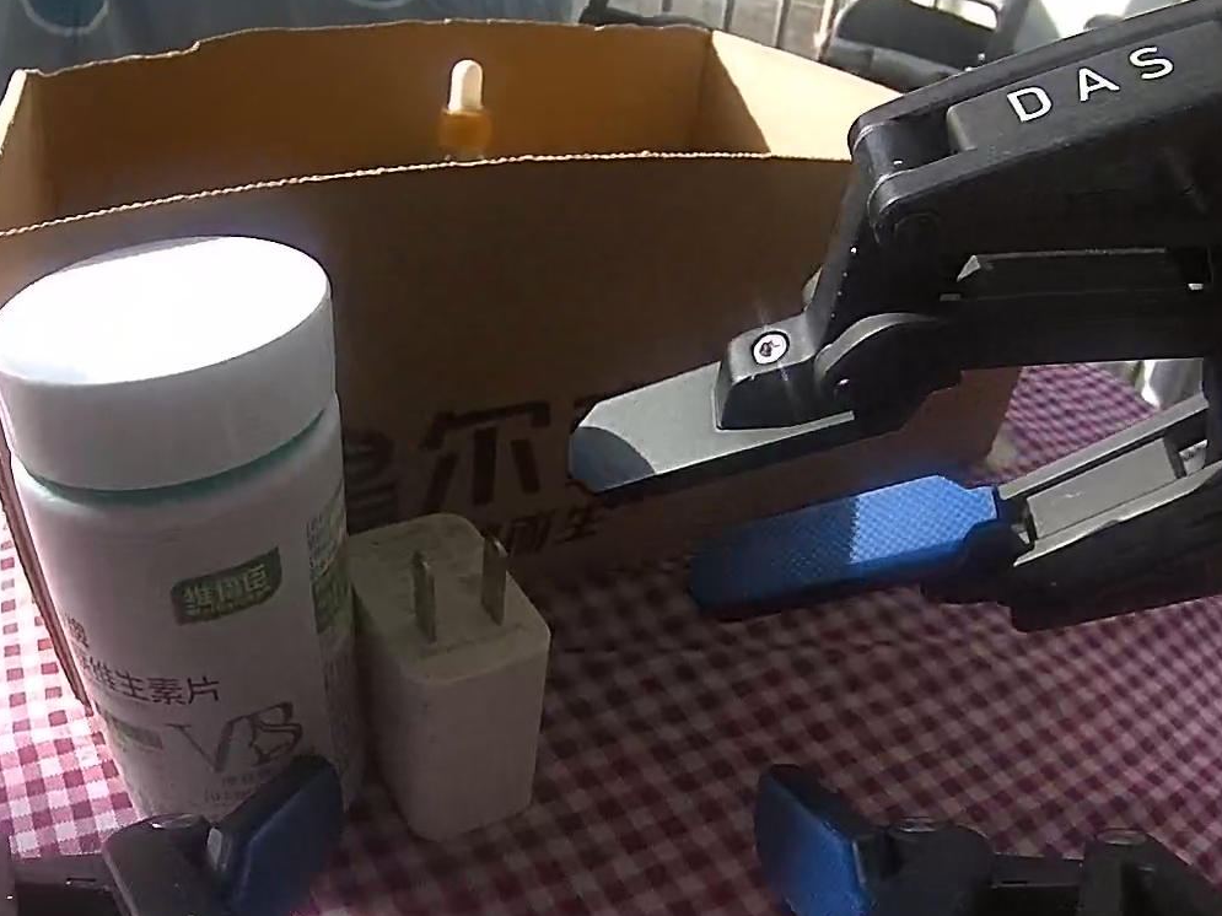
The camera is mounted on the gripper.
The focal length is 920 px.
Wider than 47 millimetres? I mean the white plug charger.
1. No 2. Yes
Answer: 1
I'd like to know which is nearer the camera: the white vitamin bottle or the cardboard box.
1. the cardboard box 2. the white vitamin bottle
Answer: 2
How far does the white plug charger extend at its longest?
1. 32 millimetres 2. 17 millimetres 3. 60 millimetres
Answer: 3
closer to camera: the white plug charger or the pink checked cloth?
1. the pink checked cloth 2. the white plug charger
Answer: 2
